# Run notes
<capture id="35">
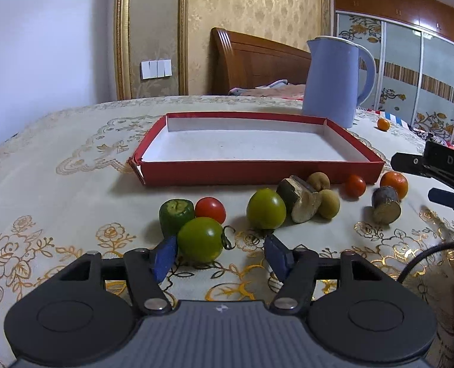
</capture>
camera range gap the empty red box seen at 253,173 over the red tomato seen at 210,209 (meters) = 0.056
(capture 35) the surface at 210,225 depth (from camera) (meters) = 0.151
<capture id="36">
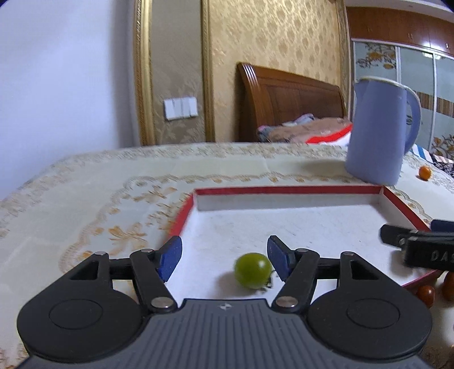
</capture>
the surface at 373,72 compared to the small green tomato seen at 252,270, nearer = small green tomato seen at 252,270
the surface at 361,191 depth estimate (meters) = 0.295
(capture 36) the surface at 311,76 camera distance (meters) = 1.729
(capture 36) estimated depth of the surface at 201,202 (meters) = 0.299
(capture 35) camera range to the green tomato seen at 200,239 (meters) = 0.145
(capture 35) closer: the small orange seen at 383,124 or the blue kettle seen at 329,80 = blue kettle
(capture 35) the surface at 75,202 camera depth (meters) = 0.205
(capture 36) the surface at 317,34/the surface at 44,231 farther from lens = surface at 317,34
